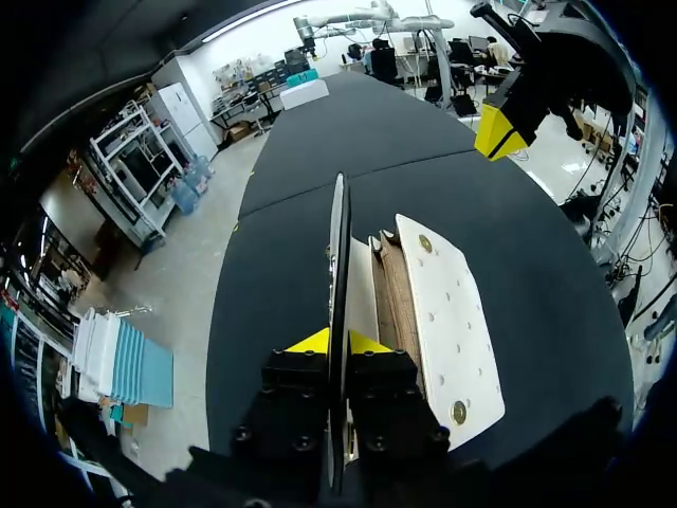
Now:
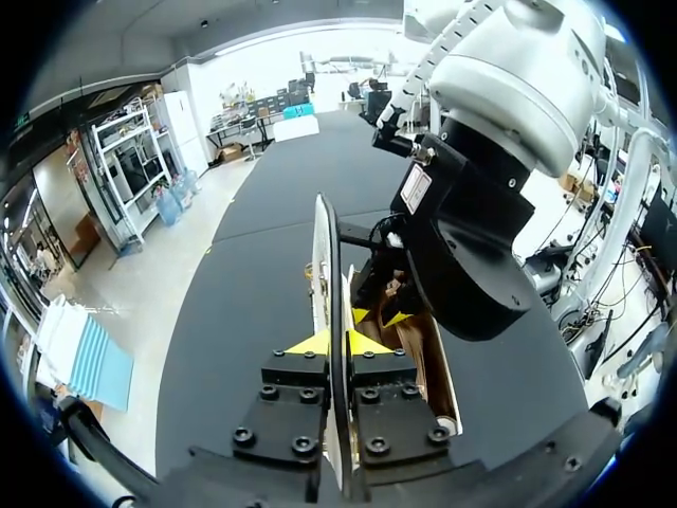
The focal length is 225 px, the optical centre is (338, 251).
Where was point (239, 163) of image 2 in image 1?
[249, 140]
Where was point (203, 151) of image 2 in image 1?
[210, 136]
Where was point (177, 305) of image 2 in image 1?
[208, 289]
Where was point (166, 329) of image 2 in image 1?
[201, 316]
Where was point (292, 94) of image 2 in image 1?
[290, 65]
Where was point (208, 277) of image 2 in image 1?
[239, 256]
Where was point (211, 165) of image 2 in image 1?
[220, 147]
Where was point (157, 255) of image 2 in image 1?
[181, 245]
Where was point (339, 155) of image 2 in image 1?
[354, 113]
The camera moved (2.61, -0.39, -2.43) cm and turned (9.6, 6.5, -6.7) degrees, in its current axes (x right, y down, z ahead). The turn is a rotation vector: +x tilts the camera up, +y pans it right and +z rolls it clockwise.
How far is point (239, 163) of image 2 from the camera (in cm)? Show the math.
Same point in image 1: (249, 140)
Lens distortion: too large to triangulate
Depth by eye ≈ 406.0 cm
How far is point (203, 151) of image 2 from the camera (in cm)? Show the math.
Same point in image 1: (210, 136)
Lens distortion: too large to triangulate
Depth by eye ≈ 401.0 cm
